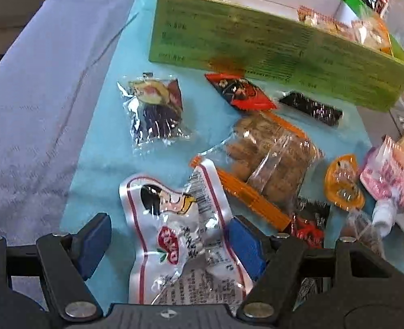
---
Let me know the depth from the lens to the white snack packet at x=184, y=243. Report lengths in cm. 14.2
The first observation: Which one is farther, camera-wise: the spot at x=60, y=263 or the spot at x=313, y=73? spot at x=313, y=73
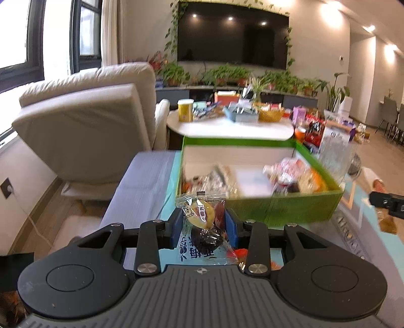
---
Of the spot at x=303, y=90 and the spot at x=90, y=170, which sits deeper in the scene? spot at x=303, y=90
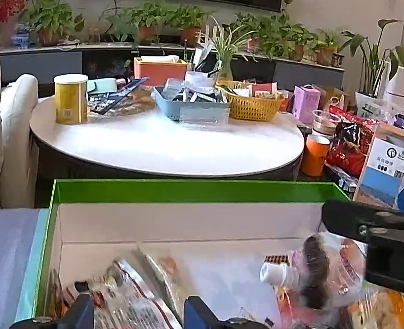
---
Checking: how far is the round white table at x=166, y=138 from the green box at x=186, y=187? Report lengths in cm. 53.2
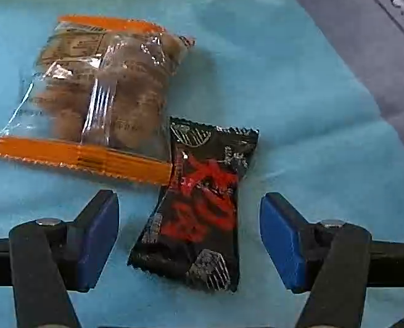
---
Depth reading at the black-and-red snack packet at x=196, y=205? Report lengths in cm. 16.6
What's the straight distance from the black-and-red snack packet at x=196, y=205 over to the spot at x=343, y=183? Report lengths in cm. 7.1
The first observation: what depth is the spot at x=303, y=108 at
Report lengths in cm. 24.5
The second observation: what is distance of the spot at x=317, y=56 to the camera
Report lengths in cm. 218.7
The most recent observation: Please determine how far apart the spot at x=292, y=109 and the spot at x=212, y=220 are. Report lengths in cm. 7.8
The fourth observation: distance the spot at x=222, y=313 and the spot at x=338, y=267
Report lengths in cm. 8.2
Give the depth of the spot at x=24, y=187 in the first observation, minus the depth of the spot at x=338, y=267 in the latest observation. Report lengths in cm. 7.1
